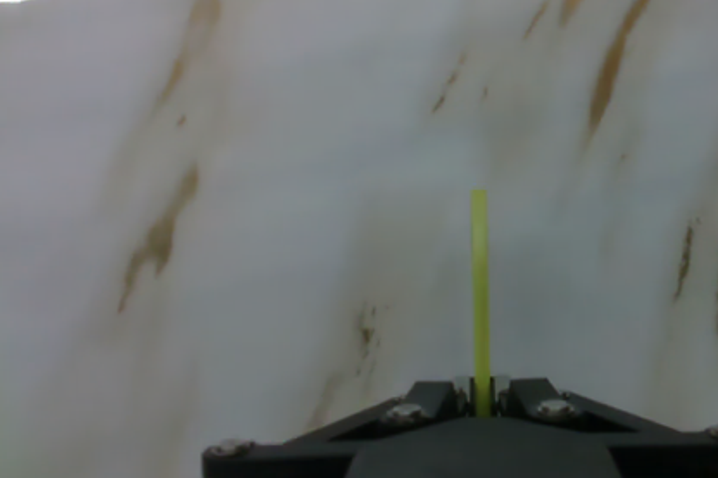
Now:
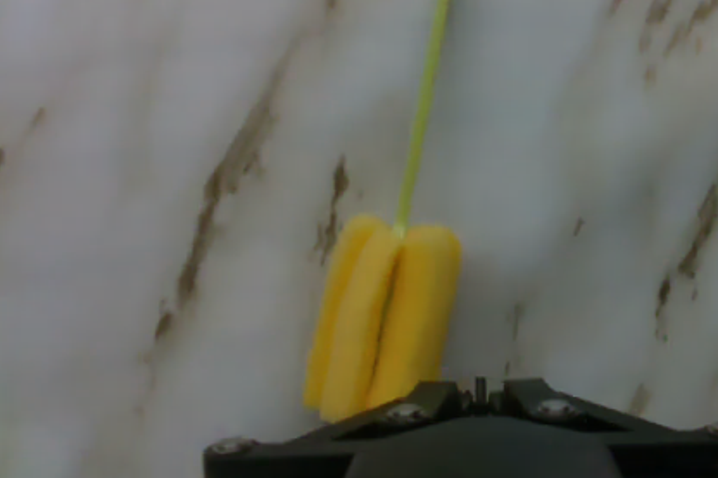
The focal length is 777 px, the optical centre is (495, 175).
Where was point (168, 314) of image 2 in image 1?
out of view
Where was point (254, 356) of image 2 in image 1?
out of view
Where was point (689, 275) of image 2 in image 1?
out of view
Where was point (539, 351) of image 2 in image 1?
out of view
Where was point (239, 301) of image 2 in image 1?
out of view
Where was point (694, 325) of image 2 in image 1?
out of view
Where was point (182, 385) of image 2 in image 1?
out of view
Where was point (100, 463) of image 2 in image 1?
out of view
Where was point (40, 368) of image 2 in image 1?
out of view
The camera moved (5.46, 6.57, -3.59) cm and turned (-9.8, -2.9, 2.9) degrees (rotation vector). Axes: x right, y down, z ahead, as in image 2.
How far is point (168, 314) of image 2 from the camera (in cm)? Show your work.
Match in image 1: out of view, so can't triangulate
Depth by eye ~ 31.7 cm
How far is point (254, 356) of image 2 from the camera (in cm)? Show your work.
Match in image 1: out of view, so can't triangulate
Depth by eye ~ 31.7 cm
